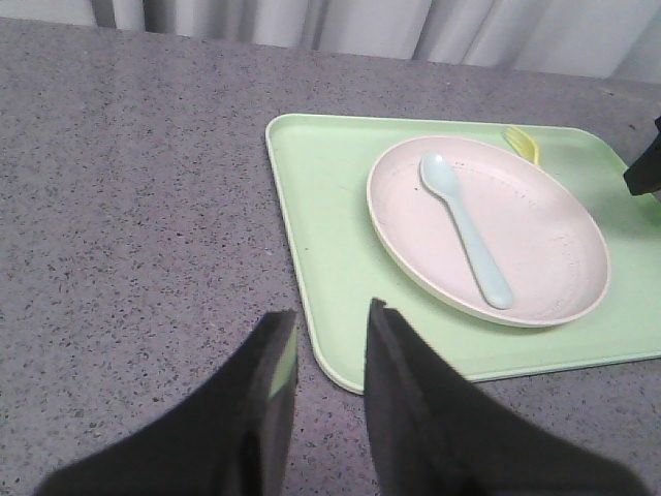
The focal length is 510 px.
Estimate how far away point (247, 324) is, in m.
0.32
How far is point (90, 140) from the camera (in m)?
0.40
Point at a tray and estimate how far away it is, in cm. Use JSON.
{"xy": [322, 155], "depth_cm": 44.8}
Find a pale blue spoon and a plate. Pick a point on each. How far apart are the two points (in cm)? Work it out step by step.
Pale blue spoon: pixel (439, 178), depth: about 44.3 cm
Plate: pixel (544, 242), depth: about 42.8 cm
Difference in the image plane: about 10.1 cm
Depth difference = 44.3 - 42.8 = 1.5 cm
Total distance = sqrt(difference in the image plane^2 + depth difference^2) = sqrt(10.1^2 + 1.5^2) = 10.2 cm
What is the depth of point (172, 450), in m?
0.06
